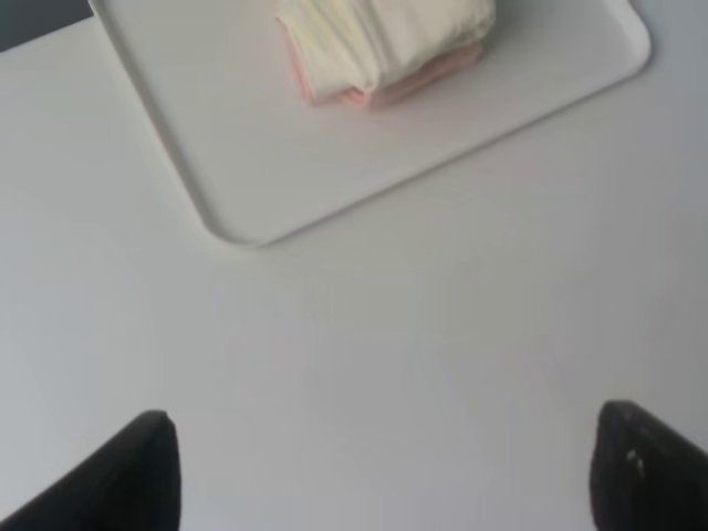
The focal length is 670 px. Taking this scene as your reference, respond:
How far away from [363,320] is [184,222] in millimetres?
141

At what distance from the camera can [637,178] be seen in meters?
0.509

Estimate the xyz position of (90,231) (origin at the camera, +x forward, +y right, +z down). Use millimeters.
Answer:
(458, -183, -26)

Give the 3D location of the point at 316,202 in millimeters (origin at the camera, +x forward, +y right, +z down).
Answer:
(478, -31, -48)

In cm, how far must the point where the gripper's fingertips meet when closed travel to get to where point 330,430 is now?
32.1

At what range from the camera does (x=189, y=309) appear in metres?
0.450

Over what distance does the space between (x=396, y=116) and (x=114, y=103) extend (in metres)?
0.205

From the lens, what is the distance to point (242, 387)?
0.438 meters

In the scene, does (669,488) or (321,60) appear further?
(321,60)

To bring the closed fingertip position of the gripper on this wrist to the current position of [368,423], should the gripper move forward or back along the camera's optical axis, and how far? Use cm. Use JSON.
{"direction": "forward", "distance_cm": 31.5}

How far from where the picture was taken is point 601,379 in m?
0.462

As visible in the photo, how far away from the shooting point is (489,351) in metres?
0.460

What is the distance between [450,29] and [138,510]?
0.395 metres

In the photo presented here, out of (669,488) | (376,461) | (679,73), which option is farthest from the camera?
(679,73)

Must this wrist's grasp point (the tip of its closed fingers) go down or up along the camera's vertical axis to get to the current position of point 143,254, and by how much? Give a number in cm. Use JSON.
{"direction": "up", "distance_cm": 4.0}

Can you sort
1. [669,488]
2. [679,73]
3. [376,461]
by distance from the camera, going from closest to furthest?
[669,488] < [376,461] < [679,73]

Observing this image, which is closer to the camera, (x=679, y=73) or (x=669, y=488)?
(x=669, y=488)

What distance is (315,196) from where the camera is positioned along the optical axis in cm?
48.0

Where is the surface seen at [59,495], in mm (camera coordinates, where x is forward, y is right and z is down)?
(91, -40, 30)

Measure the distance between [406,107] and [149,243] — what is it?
0.212m

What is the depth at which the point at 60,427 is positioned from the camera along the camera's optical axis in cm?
42.2

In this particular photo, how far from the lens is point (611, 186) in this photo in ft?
1.656

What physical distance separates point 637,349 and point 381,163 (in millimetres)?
223

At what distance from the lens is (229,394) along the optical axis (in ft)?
1.430

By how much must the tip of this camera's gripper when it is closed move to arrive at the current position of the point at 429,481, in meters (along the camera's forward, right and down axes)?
(0.308, 0.041, 0.106)
